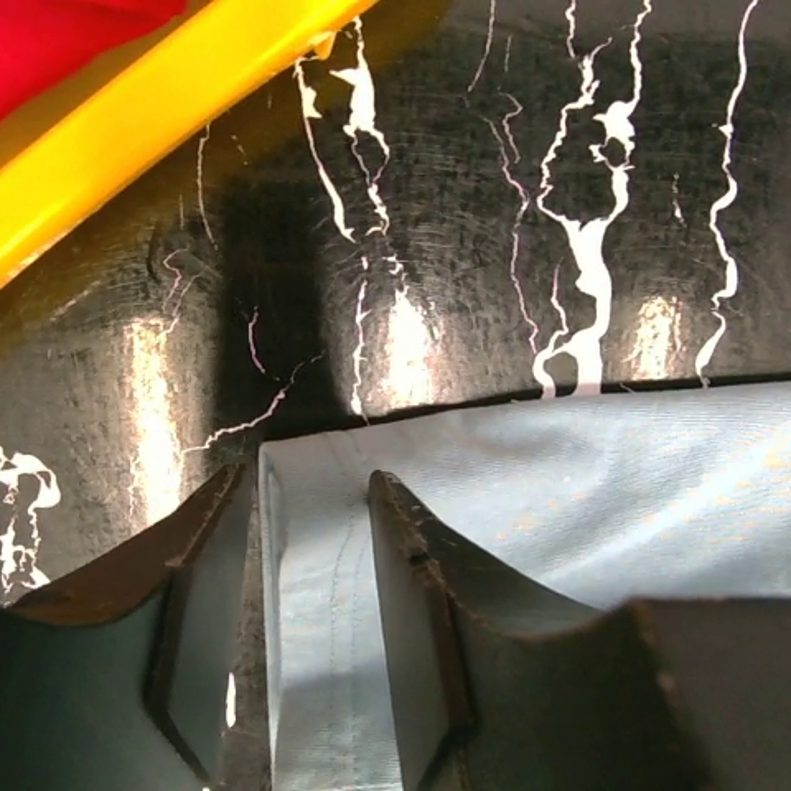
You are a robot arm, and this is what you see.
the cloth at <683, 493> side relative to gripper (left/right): Right.
